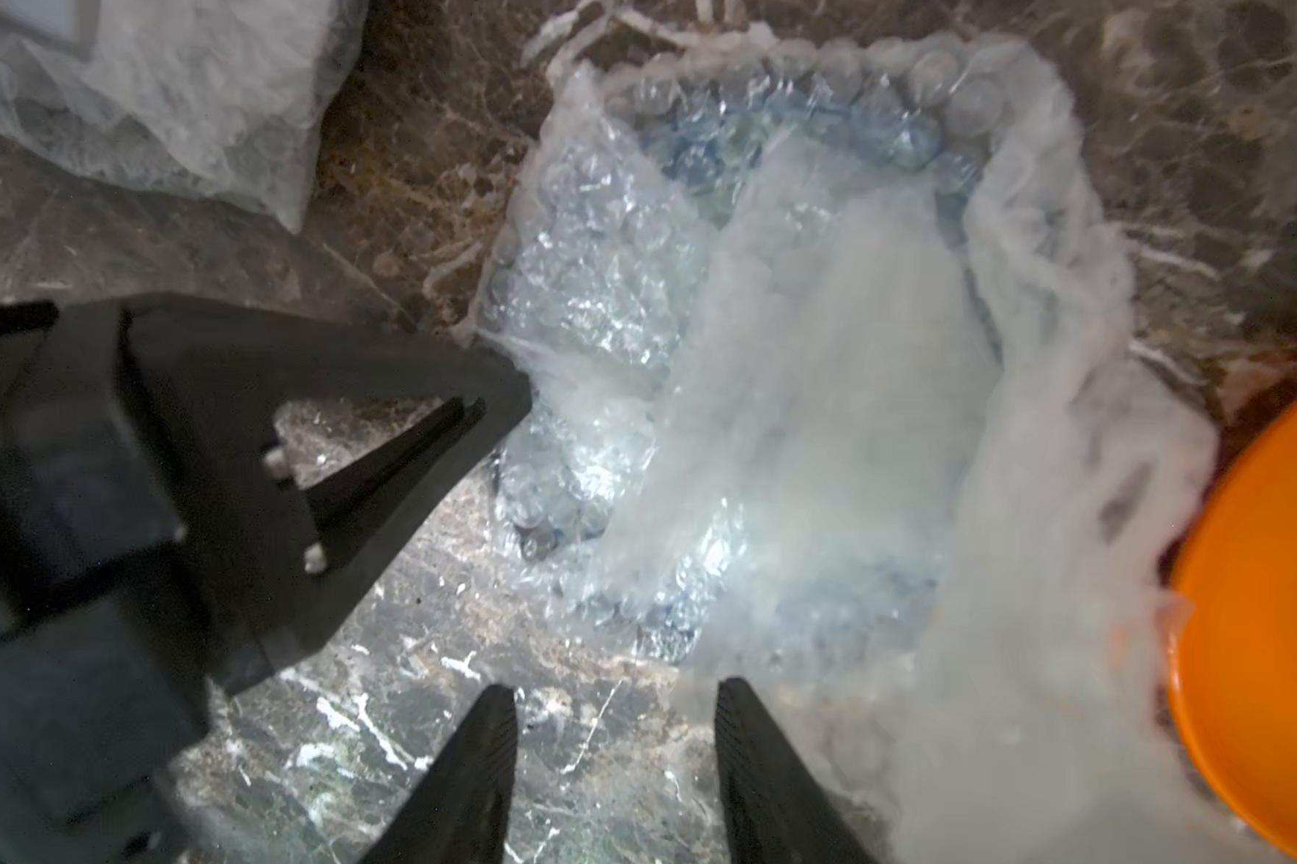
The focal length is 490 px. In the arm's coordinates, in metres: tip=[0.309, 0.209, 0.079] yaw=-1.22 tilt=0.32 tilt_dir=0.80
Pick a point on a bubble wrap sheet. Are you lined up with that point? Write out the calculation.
Bubble wrap sheet: at (194, 104)
Going straight down, the gripper lands at: (641, 580)
Gap right in the picture ≈ -0.116 m
Gap up in the picture ≈ 0.120 m
Picture right, in the arm's axes = (cos(yaw), sin(yaw)) = (cos(-1.22), sin(-1.22)) = (0.344, -0.939)
Picture up, in the arm's axes = (-sin(yaw), cos(yaw)) = (0.939, 0.344)
Move = gap right × picture right + gap up × picture up = -0.116 × (0.344, -0.939) + 0.120 × (0.939, 0.344) = (0.073, 0.150) m
Goal = tip + move = (0.309, 0.209) + (0.073, 0.150) = (0.382, 0.359) m
Length of the move = √(0.073² + 0.150²) = 0.167 m
Lined up (within 0.02 m)? 0.167 ≥ 0.02, so no
